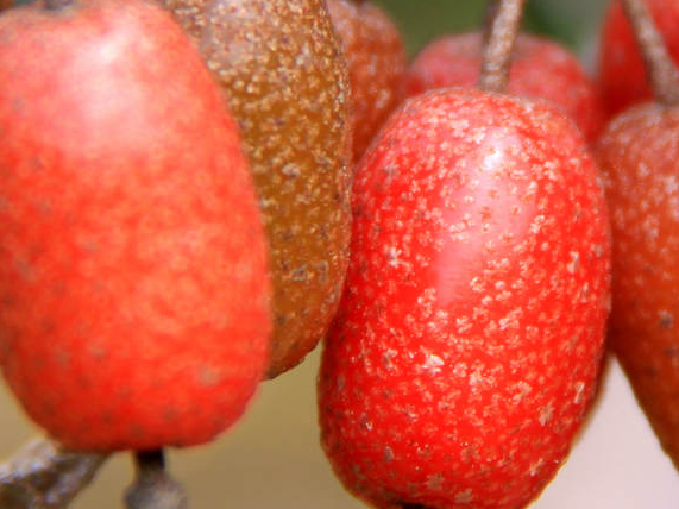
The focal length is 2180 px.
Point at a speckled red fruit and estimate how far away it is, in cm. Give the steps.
Location: (109, 224)
Opposite edges: (60, 11), (163, 445)
Span in the image = √((163 − 60)² + (445 − 11)²) = 446 px
Real span ≈ 1.5 cm
Distance from the camera = focal length × real span ÷ span in the image = 2180 × 1.5 ÷ 446 = 7.3 cm
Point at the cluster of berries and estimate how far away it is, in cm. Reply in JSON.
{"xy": [319, 207], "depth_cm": 8.1}
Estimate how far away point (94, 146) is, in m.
0.074
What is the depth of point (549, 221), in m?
0.086
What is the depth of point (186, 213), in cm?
7.4
